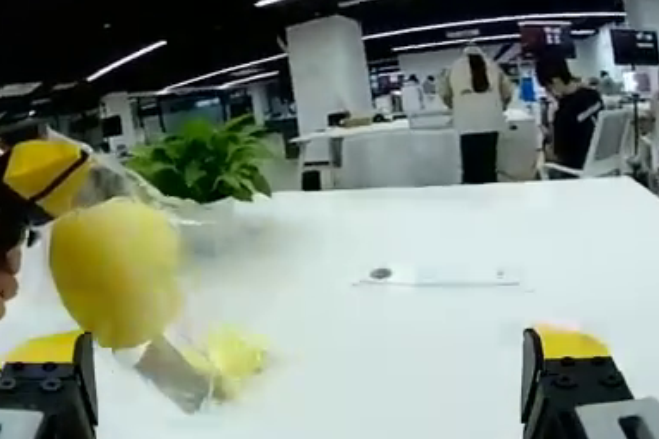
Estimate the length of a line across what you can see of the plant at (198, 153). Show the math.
Real size ~ 18.5 cm
Opposite edges: (197, 120), (201, 202)
Apparent size = sqrt((201 - 197)**2 + (202 - 120)**2) = 82 px
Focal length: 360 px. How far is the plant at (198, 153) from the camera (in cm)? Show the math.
Depth = focal length * real size / apparent size = 360 * 18.5 / 82 = 81.2 cm
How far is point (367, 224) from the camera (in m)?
0.858
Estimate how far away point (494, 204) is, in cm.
82.2
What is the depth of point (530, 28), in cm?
248.4
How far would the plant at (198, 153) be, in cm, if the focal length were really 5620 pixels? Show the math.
Depth = focal length * real size / apparent size = 5620 * 18.5 / 82 = 1267.9 cm
